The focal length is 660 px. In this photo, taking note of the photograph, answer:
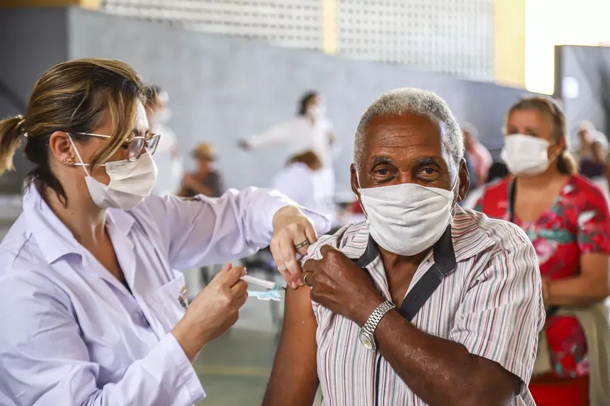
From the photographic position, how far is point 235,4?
11.3m

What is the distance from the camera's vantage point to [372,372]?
1.34 metres

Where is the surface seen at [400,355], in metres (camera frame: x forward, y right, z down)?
(1.26, 0.18, 0.29)

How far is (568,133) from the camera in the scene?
9.07 ft

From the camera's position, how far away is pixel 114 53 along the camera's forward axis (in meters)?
8.05

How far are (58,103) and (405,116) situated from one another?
34.7 inches

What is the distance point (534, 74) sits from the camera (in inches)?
412

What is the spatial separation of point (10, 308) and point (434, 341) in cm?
92

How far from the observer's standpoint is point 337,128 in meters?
11.6

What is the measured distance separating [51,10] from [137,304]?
6669 mm

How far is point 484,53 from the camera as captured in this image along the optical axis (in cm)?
1591

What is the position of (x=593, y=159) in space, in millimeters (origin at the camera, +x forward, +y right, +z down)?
(7812, 3421, -518)

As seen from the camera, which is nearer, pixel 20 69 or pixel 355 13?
pixel 20 69

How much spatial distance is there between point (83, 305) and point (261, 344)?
12.2ft

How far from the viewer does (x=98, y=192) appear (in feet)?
5.66

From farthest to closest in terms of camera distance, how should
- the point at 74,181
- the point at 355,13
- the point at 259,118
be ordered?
the point at 355,13 > the point at 259,118 > the point at 74,181

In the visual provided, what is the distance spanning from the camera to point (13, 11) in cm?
761

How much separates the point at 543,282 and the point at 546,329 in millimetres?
164

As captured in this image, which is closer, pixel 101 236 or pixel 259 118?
pixel 101 236

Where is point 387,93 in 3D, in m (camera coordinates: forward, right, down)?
(1.43, 0.18, -0.24)

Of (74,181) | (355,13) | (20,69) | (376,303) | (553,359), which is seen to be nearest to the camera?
(376,303)

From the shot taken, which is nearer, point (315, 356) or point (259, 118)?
point (315, 356)

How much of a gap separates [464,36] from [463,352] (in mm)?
15171
